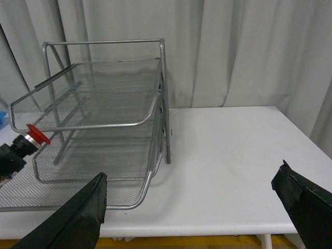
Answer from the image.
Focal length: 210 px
Does the end effector need a leftward or rightward shift to align with the button at 38,134?
1. right
2. left
=> 2
Does the extended centerline of the gripper come within 4cm of the rack at 155,98?
1. Yes
2. No
=> 2
